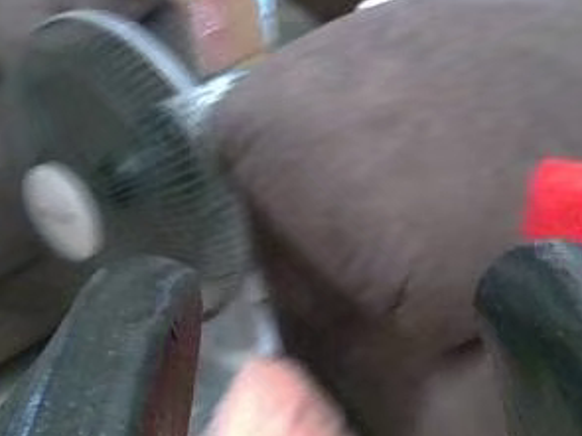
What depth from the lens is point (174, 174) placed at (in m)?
0.747

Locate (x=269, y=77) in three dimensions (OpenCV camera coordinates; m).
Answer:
(-0.015, -0.097, 0.561)

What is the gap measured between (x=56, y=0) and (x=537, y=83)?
1.931 feet

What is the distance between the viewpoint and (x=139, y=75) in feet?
2.328

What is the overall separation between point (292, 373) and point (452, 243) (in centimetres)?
25.0

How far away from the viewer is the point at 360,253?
1.627 ft

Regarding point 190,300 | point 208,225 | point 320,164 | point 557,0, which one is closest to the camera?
point 190,300

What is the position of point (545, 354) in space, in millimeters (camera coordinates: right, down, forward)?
(26, 14, 82)

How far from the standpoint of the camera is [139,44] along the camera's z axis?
2.318 feet

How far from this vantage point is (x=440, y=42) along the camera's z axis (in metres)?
0.555

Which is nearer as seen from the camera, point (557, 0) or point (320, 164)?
point (320, 164)

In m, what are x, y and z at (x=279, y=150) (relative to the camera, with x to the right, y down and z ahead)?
(-0.008, -0.044, 0.530)

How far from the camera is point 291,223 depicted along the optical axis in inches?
21.40

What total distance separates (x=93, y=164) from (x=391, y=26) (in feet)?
1.070

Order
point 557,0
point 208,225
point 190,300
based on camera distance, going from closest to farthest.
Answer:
point 190,300 → point 557,0 → point 208,225

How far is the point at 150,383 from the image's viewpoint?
69 mm

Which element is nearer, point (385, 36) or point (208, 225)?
point (385, 36)

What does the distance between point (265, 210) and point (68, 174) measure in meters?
0.273

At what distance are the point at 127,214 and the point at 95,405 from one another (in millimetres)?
719

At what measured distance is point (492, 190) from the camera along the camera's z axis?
487mm

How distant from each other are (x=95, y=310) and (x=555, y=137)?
489 millimetres

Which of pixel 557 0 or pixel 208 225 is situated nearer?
pixel 557 0

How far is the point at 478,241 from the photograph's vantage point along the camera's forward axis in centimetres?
47.7
